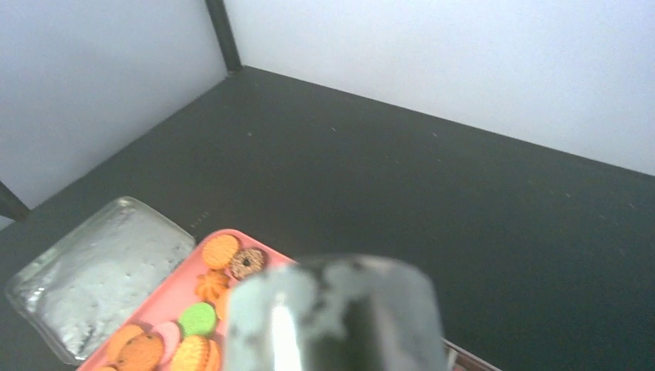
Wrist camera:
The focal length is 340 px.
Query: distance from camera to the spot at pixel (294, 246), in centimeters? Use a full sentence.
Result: From the viewpoint of this photo, the spot at pixel (294, 246) is 43.7 cm away.
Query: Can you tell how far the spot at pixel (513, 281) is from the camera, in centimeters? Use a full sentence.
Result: From the viewpoint of this photo, the spot at pixel (513, 281) is 37.7 cm away.
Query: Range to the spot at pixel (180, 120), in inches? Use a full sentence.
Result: The camera sees the spot at pixel (180, 120) at a depth of 26.3 in.
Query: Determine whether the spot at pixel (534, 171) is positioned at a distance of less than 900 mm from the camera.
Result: yes
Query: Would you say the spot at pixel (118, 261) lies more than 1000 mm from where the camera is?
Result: no
